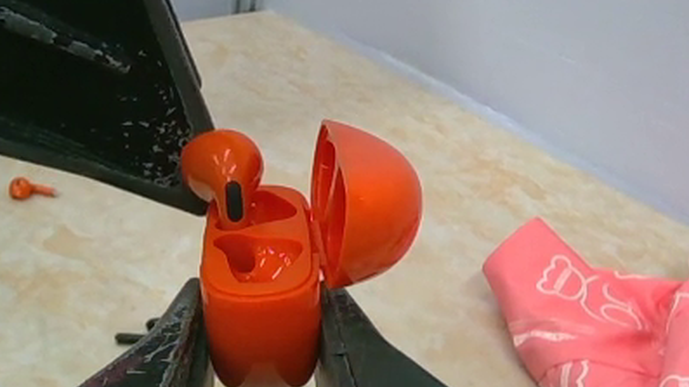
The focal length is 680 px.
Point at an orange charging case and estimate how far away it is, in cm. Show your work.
Location: (264, 268)
Endpoints: (212, 355), (377, 138)
Apparent size = √((377 - 212)² + (355 - 138)²) = 273 px
Real size ≈ 4.9 cm
Depth = focal length × real size / apparent size = 680 × 4.9 / 273 = 12.2 cm
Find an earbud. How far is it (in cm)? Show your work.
Location: (221, 162)
Endpoints: (221, 131), (221, 228)
Apparent size = 228 - 131 = 97 px
Real size ≈ 1.9 cm
Depth = focal length × real size / apparent size = 680 × 1.9 / 97 = 13.3 cm
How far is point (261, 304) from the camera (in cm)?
10.7
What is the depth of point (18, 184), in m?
0.488
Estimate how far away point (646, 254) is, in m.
0.548
